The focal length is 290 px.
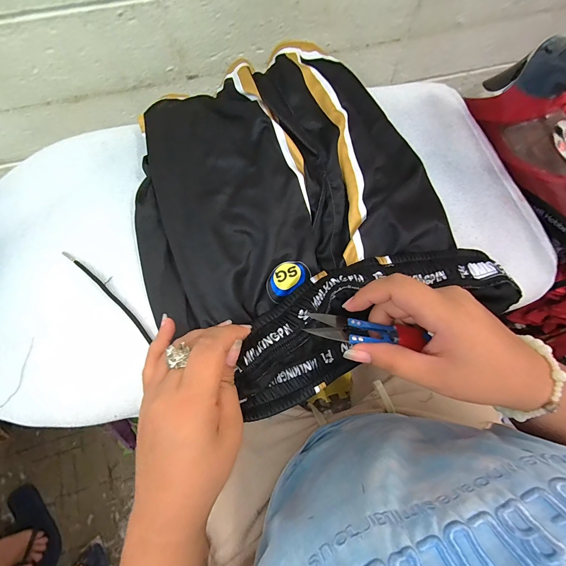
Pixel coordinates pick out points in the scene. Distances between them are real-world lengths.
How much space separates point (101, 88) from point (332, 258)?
46.9cm

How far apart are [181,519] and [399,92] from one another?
0.518 m

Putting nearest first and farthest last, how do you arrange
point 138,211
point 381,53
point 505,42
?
point 138,211 < point 381,53 < point 505,42

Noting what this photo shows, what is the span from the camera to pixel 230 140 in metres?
0.309

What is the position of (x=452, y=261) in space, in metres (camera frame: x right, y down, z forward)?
(0.159, -0.020, 0.273)

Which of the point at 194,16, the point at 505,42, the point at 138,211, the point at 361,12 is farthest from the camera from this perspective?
the point at 505,42

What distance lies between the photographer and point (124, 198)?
32.8cm

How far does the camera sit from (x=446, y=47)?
0.573 m

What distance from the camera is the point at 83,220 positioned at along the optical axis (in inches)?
12.47

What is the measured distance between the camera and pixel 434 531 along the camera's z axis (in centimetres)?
15.1

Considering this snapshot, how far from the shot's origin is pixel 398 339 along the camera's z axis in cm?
22.4

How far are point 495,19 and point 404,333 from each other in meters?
0.705

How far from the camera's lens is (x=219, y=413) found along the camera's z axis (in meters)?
0.196

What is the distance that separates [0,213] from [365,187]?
0.413 m

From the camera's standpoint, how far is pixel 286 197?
29.0 cm

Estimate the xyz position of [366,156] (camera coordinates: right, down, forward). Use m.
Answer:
(0.091, -0.137, 0.315)

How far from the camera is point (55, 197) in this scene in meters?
0.328

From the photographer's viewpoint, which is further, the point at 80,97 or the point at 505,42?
the point at 505,42

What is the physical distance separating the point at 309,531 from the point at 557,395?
0.183 meters

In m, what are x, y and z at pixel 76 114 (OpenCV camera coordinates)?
(-0.348, -0.285, 0.491)

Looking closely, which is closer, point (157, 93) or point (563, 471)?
point (563, 471)

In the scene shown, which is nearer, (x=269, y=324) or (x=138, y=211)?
(x=269, y=324)

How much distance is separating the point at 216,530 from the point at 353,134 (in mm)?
527
